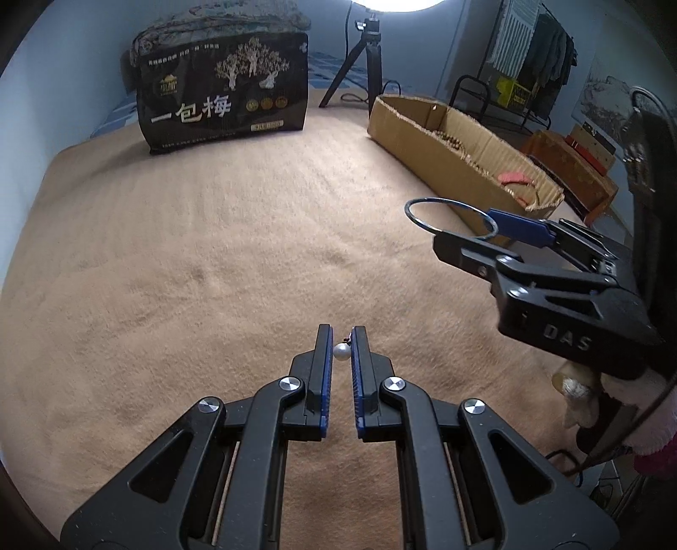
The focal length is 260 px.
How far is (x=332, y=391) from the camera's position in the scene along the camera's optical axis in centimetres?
14.4

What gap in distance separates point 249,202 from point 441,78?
2314 millimetres

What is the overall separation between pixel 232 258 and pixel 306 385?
136 mm

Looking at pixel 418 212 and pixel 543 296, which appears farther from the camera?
pixel 418 212

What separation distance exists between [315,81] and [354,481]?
0.82m

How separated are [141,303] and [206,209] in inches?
4.17

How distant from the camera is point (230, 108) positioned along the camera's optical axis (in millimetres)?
275

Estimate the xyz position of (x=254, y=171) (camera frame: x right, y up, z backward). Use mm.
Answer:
(-93, 103, -258)

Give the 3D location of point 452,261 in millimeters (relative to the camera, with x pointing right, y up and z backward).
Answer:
(63, 3, -138)

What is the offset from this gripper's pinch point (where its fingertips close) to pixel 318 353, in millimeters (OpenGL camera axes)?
(-8, 2, 34)

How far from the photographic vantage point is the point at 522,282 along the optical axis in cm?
9.5

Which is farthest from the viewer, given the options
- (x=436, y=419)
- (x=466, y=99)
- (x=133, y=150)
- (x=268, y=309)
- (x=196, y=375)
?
(x=466, y=99)

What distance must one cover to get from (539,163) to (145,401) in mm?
2015

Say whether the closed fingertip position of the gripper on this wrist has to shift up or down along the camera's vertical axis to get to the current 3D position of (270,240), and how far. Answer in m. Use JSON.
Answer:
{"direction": "up", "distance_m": 0.057}

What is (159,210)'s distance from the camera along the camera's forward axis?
0.21 m

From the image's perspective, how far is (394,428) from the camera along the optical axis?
0.215 feet

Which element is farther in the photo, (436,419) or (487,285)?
(487,285)

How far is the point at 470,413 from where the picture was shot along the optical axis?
2.39 inches

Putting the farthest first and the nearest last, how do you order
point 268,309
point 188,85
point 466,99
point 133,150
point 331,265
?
point 466,99 → point 133,150 → point 188,85 → point 331,265 → point 268,309

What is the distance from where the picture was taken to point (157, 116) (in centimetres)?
23.1

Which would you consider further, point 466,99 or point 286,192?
point 466,99

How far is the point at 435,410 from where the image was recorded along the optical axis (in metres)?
0.07

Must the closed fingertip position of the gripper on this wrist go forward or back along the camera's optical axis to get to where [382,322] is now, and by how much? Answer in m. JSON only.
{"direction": "forward", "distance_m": 0.044}

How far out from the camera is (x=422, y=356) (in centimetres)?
16.3

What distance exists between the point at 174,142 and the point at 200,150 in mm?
48

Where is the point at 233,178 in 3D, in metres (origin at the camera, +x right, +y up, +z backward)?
(-0.112, 0.093, -0.247)

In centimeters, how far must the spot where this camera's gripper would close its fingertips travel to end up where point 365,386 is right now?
5.2
